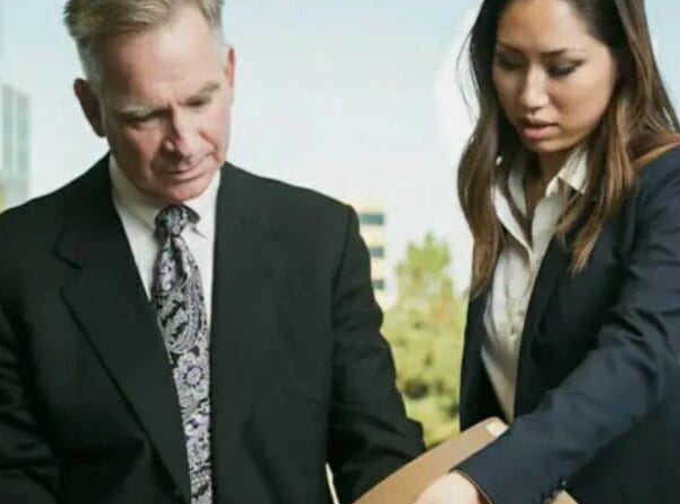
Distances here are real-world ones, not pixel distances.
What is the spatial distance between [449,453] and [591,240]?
0.30m

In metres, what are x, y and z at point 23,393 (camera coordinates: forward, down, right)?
(1.65, 0.15, -0.35)

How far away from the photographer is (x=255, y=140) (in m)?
3.10

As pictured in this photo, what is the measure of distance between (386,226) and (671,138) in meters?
1.60

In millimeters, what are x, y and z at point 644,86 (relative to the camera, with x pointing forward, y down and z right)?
(1655, -179, 329)

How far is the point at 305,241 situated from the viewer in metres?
1.73

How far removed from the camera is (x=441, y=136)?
319 cm

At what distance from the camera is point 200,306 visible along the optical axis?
1690 millimetres

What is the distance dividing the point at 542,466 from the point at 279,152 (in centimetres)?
173

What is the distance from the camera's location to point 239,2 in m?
3.04

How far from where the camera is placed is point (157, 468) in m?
1.61

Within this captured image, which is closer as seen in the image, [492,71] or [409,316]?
[492,71]

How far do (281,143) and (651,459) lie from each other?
5.10 feet

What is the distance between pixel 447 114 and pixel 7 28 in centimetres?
94

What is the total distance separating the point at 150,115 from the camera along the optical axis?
1633 mm

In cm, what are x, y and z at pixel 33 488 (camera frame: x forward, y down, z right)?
(162, 26, -33)

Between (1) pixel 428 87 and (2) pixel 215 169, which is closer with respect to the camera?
(2) pixel 215 169

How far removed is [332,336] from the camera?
1.72 metres

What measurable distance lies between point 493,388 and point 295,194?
1.08 ft

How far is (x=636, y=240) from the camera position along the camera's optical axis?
1.63m

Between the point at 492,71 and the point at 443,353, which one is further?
the point at 443,353
